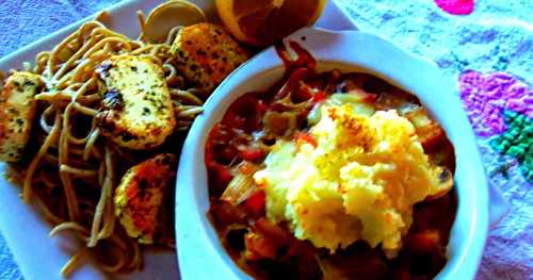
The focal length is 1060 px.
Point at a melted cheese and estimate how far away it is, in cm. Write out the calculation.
Pixel: (350, 179)
Edge pixels: (267, 194), (441, 168)
Size in pixels = √((441 - 267)² + (194 - 168)²) = 176 px
Physical size ≈ 8.3 cm
Distance = focal length · physical size / size in pixels = 1060 · 8.3 / 176 = 50.0 cm
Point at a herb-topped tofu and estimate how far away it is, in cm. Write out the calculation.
Pixel: (135, 102)
Edge pixels: (124, 55), (145, 149)
Size in pixels = √((145 - 124)² + (149 - 55)²) = 96 px
Physical size ≈ 4.8 cm
Distance = focal length · physical size / size in pixels = 1060 · 4.8 / 96 = 53.0 cm
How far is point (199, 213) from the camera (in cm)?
52.5
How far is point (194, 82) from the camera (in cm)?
58.1
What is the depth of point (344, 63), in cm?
57.7
